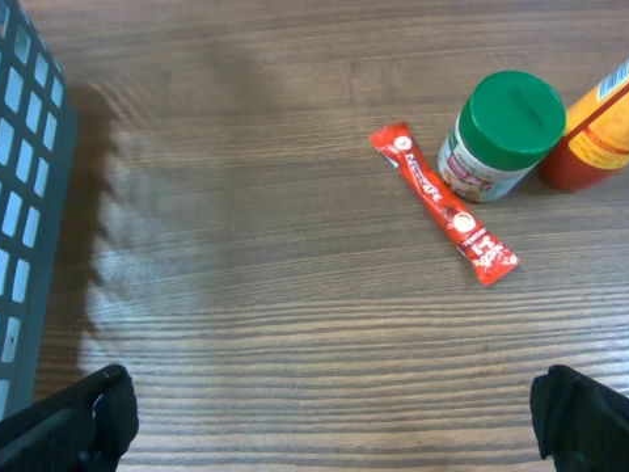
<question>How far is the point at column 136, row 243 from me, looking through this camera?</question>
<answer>Approx. 342 mm</answer>
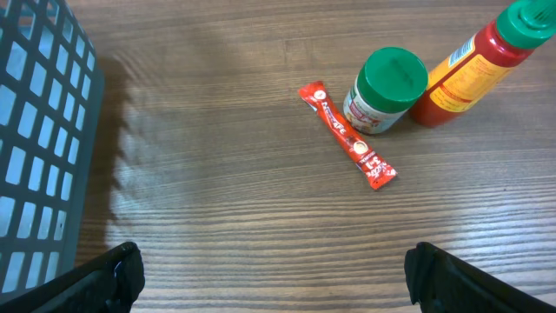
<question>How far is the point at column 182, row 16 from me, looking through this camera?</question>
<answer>Approx. 402 mm</answer>
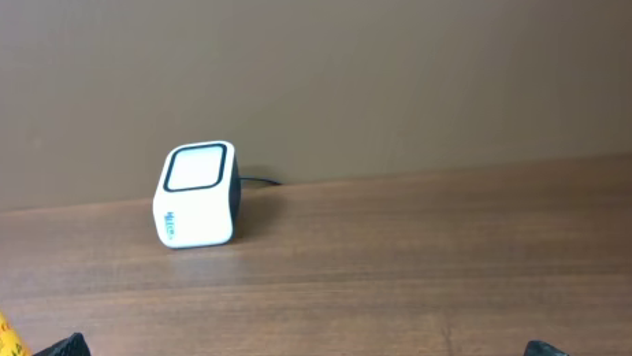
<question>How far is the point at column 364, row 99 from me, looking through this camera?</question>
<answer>Approx. 591 mm</answer>
